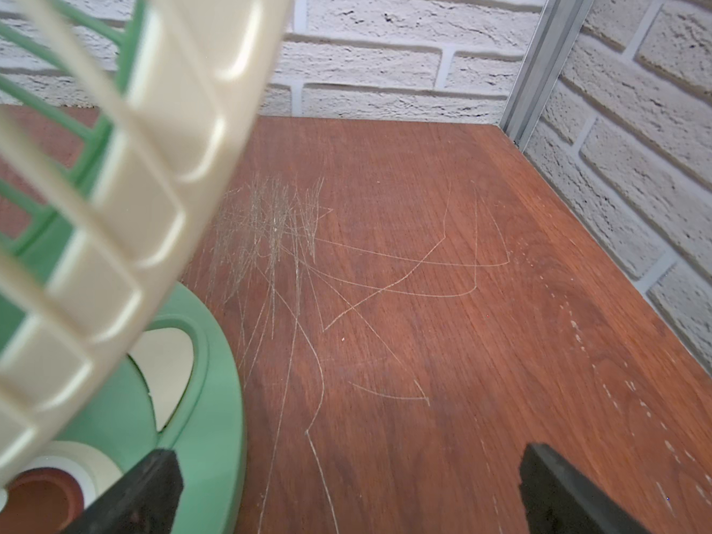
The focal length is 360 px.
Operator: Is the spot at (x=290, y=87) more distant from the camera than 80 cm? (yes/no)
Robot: no
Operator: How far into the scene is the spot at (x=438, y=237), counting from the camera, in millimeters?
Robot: about 292 mm
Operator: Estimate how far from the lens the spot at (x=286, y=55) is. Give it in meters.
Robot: about 0.398 m
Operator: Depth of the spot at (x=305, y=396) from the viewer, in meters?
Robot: about 0.192 m
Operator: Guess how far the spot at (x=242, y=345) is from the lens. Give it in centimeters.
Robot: about 20.8 cm
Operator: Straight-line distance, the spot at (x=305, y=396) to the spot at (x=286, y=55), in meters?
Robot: about 0.353 m
